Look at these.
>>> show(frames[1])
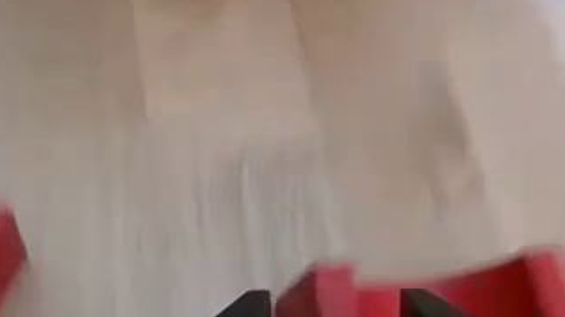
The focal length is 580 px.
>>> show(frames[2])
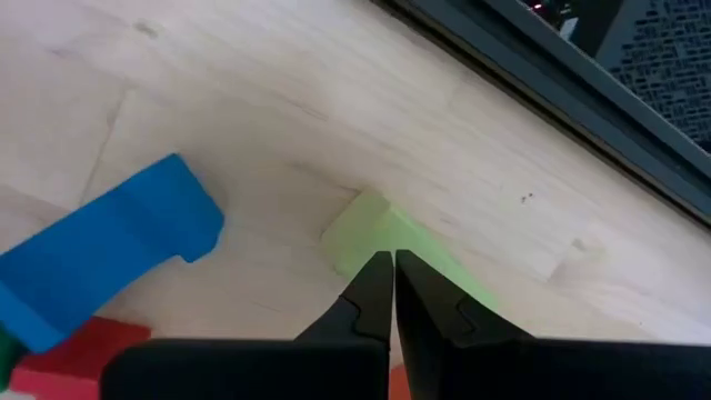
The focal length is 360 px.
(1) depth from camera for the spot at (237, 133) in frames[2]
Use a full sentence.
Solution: From the lens, the spot at (237, 133) in frames[2] is about 0.124 metres away.
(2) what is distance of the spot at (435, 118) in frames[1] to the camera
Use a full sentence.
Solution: Measured from the camera, the spot at (435, 118) in frames[1] is 0.174 metres away.
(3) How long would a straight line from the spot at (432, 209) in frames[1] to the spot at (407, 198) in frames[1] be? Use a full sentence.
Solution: Taking depth into account, the spot at (432, 209) in frames[1] and the spot at (407, 198) in frames[1] are 0.008 metres apart.
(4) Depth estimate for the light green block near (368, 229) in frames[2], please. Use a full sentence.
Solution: The image puts the light green block near (368, 229) in frames[2] at a depth of 0.145 metres.
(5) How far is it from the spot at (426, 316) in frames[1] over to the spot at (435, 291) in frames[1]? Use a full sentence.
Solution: The direct distance between the spot at (426, 316) in frames[1] and the spot at (435, 291) in frames[1] works out to 0.047 metres.
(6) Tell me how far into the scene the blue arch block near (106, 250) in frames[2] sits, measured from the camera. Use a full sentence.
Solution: The blue arch block near (106, 250) in frames[2] is at a depth of 0.113 metres.
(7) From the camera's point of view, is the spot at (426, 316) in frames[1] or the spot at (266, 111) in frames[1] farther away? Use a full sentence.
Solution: Of the spot at (266, 111) in frames[1] and the spot at (426, 316) in frames[1], the more remote from the camera is the spot at (266, 111) in frames[1].
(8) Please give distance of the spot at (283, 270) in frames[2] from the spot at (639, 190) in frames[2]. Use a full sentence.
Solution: Measured in 3D, the distance from the spot at (283, 270) in frames[2] to the spot at (639, 190) in frames[2] is 0.168 metres.
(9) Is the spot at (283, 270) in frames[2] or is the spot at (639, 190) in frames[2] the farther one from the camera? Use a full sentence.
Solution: Between the spot at (639, 190) in frames[2] and the spot at (283, 270) in frames[2], the one that lies farther from the camera is the spot at (639, 190) in frames[2].
